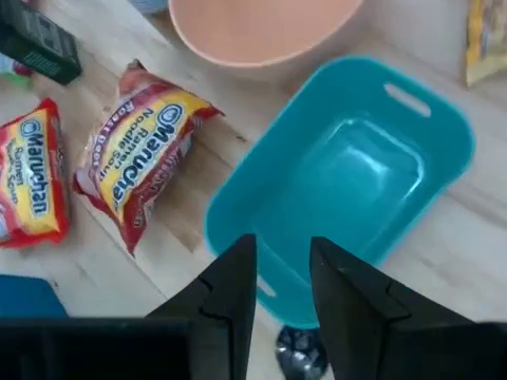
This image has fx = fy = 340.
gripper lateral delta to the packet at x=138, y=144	Left by 0.098 m
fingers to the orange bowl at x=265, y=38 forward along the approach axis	0.219 m
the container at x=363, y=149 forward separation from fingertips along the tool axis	0.152 m
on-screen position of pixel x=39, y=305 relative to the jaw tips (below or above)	Below
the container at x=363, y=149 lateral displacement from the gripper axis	Right by 0.071 m
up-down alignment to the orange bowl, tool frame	Up by 0.075 m
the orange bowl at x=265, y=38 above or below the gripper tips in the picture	Above
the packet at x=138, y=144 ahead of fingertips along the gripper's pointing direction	0.162 m
